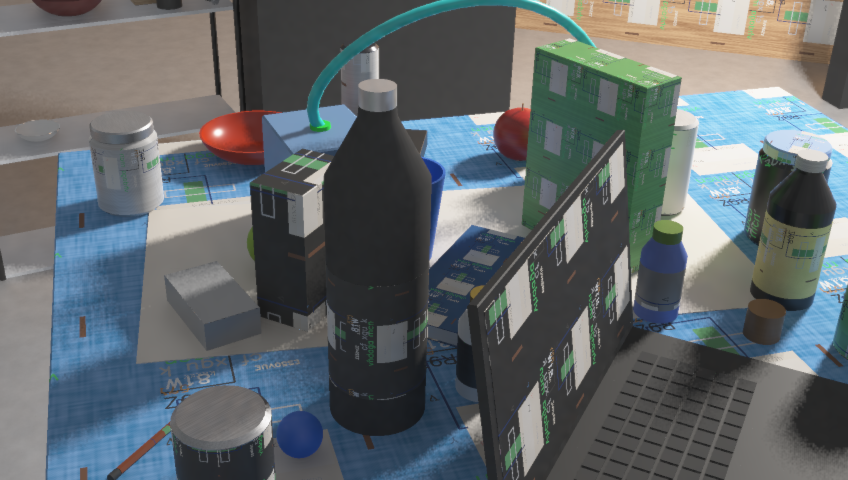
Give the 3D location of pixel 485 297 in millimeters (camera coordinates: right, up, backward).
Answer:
(42, -39, -698)

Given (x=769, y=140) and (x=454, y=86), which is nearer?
(x=769, y=140)

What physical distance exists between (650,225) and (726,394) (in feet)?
0.84

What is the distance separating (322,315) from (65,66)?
313.7 centimetres

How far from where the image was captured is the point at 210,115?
2.65 metres

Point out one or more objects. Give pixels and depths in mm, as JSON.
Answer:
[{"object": "jar", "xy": [126, 163], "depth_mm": 1215}, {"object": "bottle", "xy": [377, 269], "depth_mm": 824}]

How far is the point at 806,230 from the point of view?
3.456 ft

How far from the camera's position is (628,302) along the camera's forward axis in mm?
1024

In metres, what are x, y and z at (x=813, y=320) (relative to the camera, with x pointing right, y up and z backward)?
(0.413, -0.085, -1.087)

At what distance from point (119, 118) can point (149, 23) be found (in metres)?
3.29

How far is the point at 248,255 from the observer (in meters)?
1.18

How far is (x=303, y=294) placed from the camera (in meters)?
1.02

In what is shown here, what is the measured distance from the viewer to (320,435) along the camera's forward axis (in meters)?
0.87

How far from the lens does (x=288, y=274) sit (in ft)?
3.35

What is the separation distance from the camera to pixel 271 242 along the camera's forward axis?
1.01 m

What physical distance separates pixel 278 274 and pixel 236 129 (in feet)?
1.60

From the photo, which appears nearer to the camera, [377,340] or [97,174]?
[377,340]

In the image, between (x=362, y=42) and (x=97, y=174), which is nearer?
(x=362, y=42)
